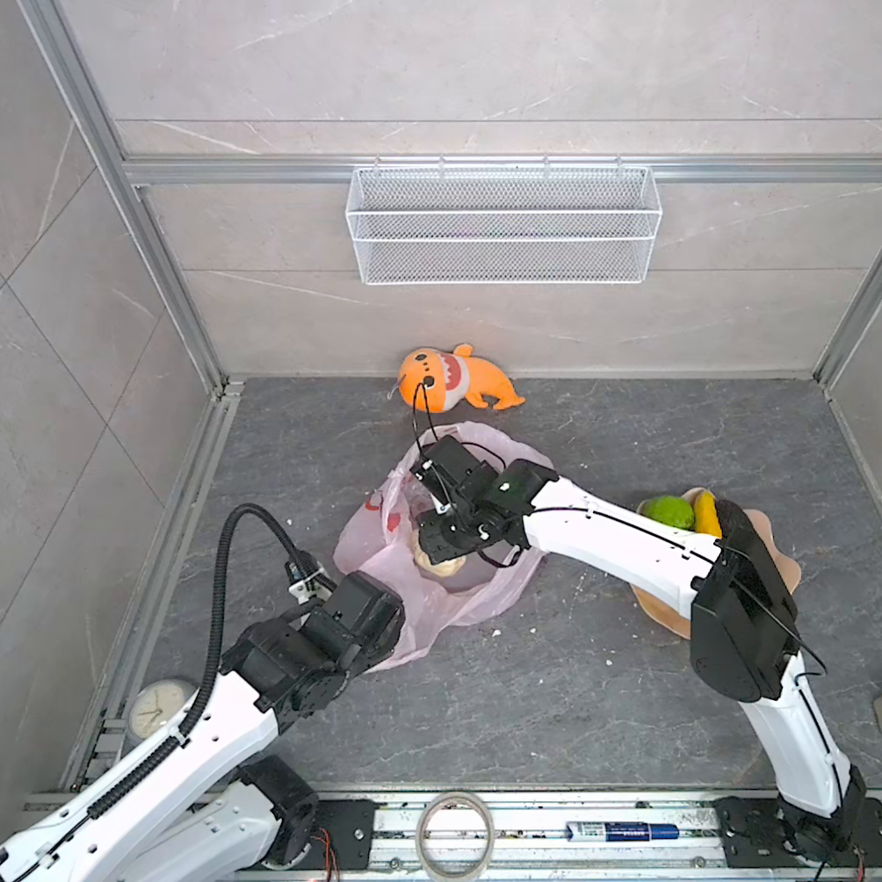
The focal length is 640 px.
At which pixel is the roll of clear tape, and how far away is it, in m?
(453, 795), 0.761 m
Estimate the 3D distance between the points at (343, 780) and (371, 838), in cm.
7.5
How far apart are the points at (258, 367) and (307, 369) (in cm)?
9.6
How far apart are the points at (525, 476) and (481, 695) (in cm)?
37.0
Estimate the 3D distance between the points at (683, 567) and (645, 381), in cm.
73.4
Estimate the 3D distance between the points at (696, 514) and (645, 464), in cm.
18.2
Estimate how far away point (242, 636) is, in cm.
56.3
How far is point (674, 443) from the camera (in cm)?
113.8
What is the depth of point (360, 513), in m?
0.938
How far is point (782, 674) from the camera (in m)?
0.568
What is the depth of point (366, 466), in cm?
110.5
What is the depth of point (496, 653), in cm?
89.5
